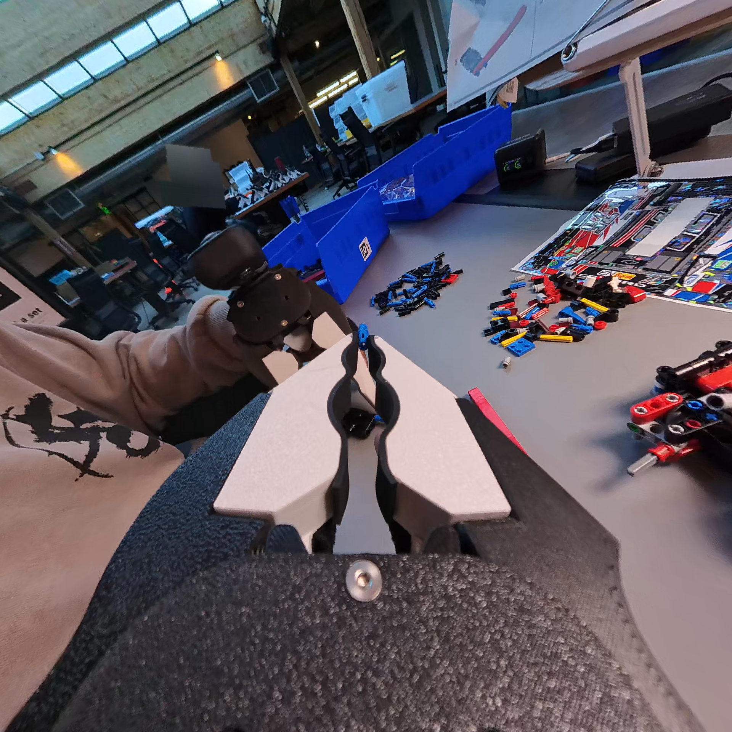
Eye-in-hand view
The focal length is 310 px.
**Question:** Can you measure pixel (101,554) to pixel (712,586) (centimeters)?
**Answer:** roughly 34.3 centimeters

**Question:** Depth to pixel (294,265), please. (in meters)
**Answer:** Roughly 0.679 meters from the viewpoint.

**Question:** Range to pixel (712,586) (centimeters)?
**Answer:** Looks like 12.8 centimeters.

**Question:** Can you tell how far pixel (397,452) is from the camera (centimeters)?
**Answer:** About 7.7 centimeters from the camera.

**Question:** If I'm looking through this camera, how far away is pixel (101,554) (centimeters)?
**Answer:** That's 21.4 centimeters.

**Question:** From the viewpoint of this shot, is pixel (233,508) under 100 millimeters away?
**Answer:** Yes

